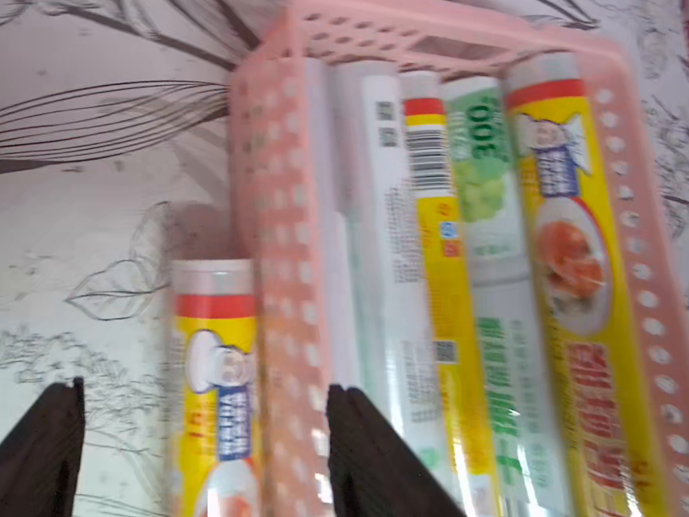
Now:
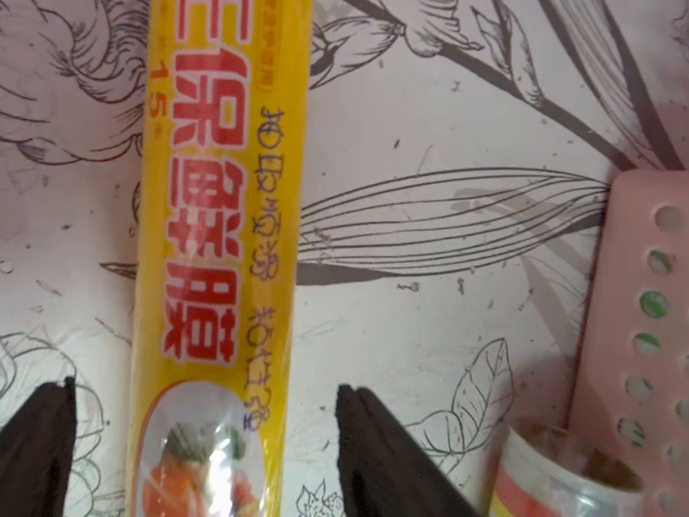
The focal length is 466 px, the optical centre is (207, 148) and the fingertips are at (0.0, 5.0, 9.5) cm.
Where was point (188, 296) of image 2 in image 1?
out of view
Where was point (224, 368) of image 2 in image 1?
out of view
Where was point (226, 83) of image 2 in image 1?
out of view
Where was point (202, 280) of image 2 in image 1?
out of view
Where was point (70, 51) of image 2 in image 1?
out of view
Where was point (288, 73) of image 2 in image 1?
out of view
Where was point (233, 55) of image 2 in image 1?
out of view
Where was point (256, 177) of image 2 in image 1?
out of view
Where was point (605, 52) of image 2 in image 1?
[202, 2]
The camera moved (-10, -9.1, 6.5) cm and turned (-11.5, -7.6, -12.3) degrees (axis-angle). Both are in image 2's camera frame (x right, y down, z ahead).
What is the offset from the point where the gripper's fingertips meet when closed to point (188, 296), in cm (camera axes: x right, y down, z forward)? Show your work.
Same point in image 1: out of view, so can't triangulate
Depth by eye ~ 9.2 cm
Right of the camera = (x - centre x) * depth / focal length = (188 - 207) * 9.2 / 466 = -0.4 cm
Down from the camera = (y - centre y) * depth / focal length = (296 - 148) * 9.2 / 466 = 2.9 cm
Offset = (right, down, depth) - fingertips = (-0.4, 2.9, 9.2) - (0.0, 5.0, 9.5) = (-0.4, -2.1, -0.3) cm
Between the fingers? no
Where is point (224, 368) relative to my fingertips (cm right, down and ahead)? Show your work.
Same point in image 1: out of view, so can't triangulate
Depth by eye ~ 9.3 cm
Right of the camera ~ 0.3 cm
Down from the camera ~ 4.1 cm
Offset = (right, down, depth) - fingertips = (0.3, 4.1, 9.3) - (0.0, 5.0, 9.5) = (0.3, -0.9, -0.2) cm
Between the fingers? yes
